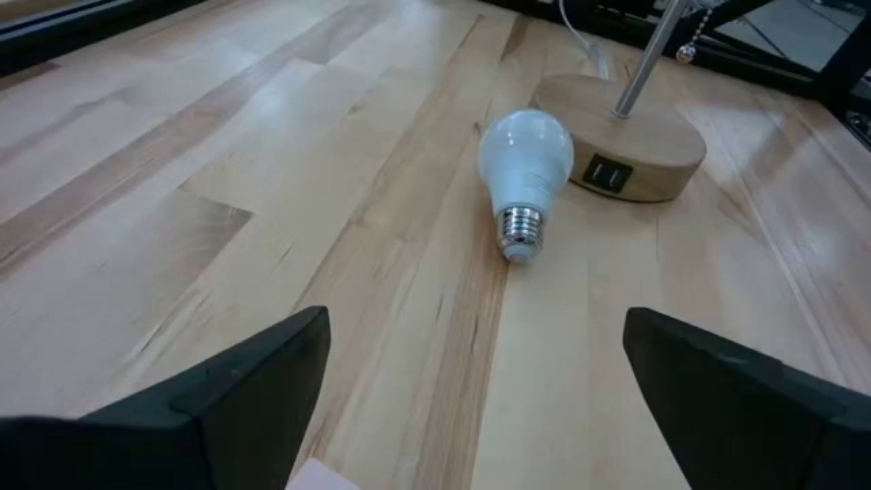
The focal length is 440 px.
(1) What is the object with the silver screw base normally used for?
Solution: Giving light
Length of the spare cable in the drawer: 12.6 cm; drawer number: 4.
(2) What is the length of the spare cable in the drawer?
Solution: 12.6 cm
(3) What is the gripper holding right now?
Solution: The gripper isn't holding anything.
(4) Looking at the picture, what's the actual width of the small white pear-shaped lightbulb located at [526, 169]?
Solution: 4.4 cm
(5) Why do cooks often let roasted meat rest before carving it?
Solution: Resting helps the meat keep its juices when it is cut.
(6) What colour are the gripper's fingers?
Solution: Black
